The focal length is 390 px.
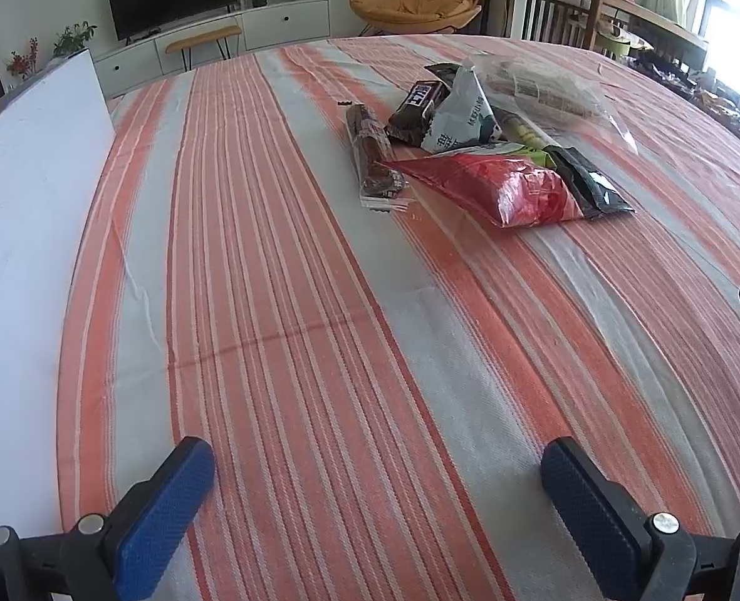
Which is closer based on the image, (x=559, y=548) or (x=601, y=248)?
(x=559, y=548)

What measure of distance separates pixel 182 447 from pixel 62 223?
164mm

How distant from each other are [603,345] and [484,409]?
6.1 centimetres

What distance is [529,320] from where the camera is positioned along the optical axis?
0.142 m

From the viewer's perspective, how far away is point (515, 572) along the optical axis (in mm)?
84

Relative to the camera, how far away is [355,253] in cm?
16.7

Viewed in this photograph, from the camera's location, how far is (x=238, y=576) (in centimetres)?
8.4

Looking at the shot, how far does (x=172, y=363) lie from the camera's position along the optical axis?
0.132m

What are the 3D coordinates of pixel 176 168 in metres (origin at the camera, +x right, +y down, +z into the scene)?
(-0.132, -0.093, 0.230)

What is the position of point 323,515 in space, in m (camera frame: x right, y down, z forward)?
(-0.014, 0.061, 0.098)

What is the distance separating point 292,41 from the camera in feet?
7.139

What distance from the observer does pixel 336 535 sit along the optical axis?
0.308ft

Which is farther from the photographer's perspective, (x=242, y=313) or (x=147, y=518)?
(x=242, y=313)

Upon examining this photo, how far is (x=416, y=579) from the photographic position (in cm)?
8.5

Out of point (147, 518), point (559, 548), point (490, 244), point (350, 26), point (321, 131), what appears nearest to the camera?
point (147, 518)

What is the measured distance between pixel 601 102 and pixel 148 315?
13.85 inches

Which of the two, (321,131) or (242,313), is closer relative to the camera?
(242,313)

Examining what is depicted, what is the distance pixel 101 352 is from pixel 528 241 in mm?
200

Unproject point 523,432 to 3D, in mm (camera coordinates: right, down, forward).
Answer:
(50, 42, 112)

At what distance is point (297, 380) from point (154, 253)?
109mm

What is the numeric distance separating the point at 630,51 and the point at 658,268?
7.004 ft

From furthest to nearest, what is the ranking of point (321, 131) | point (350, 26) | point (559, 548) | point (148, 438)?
point (350, 26), point (321, 131), point (148, 438), point (559, 548)

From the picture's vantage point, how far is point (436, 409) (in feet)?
0.392
